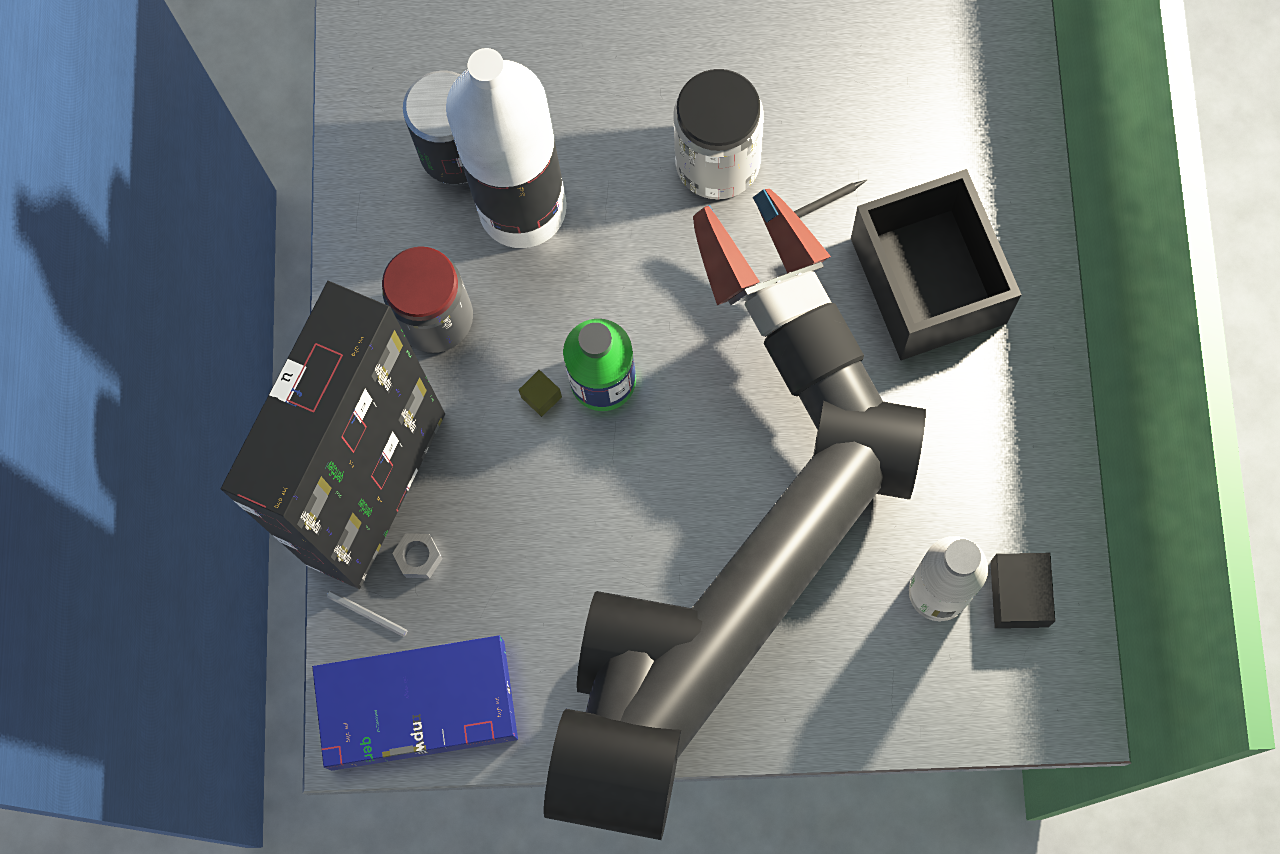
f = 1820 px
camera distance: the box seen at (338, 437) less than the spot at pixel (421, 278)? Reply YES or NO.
YES
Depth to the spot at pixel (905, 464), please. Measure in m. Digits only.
1.60
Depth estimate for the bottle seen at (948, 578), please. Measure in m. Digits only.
1.55
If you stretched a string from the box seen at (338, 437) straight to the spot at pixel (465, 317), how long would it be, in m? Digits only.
0.31
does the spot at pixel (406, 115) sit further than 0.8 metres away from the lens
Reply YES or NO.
YES
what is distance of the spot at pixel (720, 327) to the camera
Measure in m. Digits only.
1.77
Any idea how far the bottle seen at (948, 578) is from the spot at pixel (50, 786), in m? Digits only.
0.83
